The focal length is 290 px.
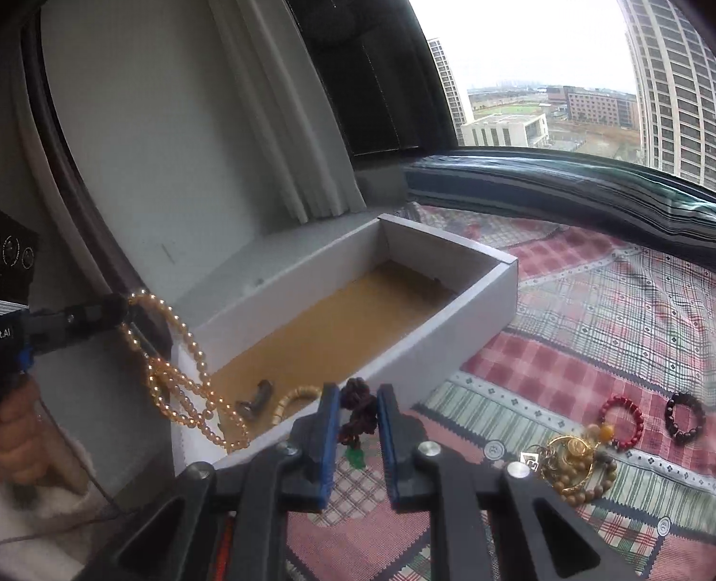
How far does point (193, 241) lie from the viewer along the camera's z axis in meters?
0.951

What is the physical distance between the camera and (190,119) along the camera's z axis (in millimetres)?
793

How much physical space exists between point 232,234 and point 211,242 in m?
0.088

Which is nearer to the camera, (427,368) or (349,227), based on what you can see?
(427,368)

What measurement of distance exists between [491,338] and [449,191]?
0.477m

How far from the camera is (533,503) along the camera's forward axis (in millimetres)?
49

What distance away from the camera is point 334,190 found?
3.010 feet

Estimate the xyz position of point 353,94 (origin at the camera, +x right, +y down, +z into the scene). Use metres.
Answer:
(-0.016, -0.704, 0.881)

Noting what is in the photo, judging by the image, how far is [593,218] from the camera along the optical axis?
449 millimetres

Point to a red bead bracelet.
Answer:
[621, 423]

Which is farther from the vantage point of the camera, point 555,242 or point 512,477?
point 555,242

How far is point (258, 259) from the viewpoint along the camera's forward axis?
91.9cm

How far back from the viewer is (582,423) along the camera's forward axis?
0.755ft

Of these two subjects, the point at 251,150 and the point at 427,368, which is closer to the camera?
the point at 427,368

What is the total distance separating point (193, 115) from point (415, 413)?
1130mm

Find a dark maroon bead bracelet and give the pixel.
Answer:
[358,409]

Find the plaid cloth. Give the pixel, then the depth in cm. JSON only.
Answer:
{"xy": [600, 319], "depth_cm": 32.0}

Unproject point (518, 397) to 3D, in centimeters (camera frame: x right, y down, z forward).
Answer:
(19.0, 12.3, 29.1)

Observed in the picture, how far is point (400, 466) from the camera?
0.070 metres

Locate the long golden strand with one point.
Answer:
(190, 394)

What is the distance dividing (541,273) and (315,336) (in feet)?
1.353

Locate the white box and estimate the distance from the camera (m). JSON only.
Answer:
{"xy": [461, 322], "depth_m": 0.317}
